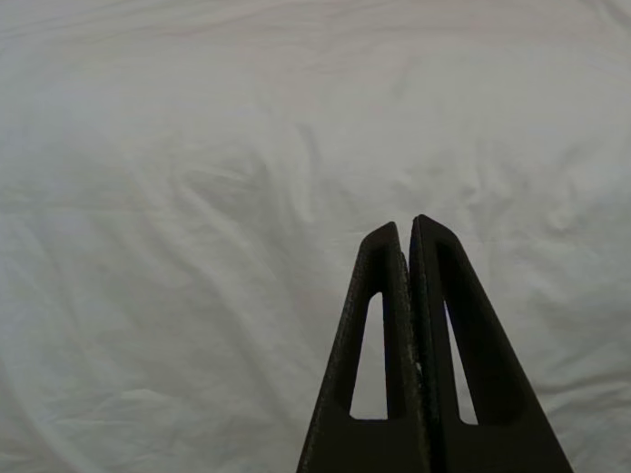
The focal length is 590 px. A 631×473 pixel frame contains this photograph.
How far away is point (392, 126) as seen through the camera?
19.10 inches

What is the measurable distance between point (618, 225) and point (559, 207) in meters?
0.047

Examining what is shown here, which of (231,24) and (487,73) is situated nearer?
(487,73)

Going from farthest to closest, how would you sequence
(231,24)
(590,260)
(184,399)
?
(231,24), (184,399), (590,260)

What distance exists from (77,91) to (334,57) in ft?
0.744

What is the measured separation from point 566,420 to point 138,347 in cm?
37.0

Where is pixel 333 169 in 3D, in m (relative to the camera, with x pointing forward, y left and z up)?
(0.473, -0.016, 0.053)

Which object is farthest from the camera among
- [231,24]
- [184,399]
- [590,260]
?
[231,24]

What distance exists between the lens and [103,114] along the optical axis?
19.83 inches

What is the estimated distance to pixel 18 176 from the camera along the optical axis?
0.498 metres

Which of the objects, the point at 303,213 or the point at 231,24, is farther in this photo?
the point at 231,24

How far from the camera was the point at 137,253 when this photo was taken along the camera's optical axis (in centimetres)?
48.8

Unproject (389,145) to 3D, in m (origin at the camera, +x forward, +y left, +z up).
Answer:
(0.477, -0.061, 0.072)

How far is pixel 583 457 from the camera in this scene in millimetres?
501

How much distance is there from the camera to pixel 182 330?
496 mm

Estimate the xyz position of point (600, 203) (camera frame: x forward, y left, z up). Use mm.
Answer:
(444, -221, 25)

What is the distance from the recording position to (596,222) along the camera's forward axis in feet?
1.459

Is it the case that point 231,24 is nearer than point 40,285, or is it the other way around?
point 40,285

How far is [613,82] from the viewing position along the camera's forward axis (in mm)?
493

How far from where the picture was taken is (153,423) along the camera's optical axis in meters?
0.519

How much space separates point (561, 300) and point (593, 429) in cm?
13.4

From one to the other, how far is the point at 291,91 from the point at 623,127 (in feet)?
0.893

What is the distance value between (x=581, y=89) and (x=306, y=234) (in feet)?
0.862
